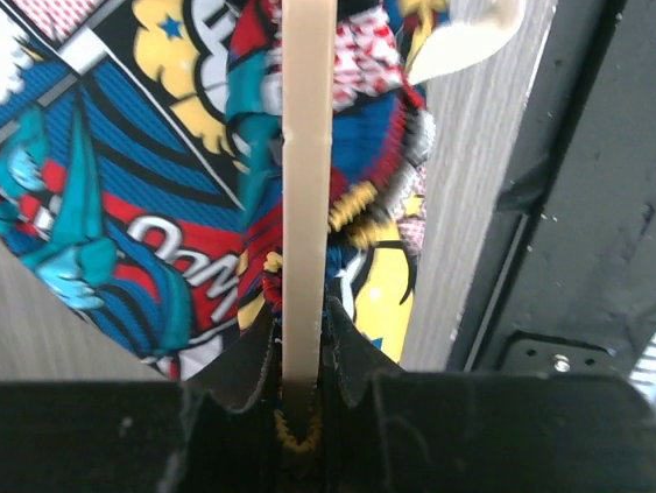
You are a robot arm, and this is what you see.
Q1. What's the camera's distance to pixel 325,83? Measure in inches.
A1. Around 2.9 in

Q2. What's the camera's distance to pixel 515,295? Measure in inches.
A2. Around 12.0 in

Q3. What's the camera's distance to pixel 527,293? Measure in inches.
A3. Around 11.9 in

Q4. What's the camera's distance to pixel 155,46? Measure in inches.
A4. Around 8.6 in

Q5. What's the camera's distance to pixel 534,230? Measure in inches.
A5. Around 11.1 in

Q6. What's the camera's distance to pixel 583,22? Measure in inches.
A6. Around 9.3 in

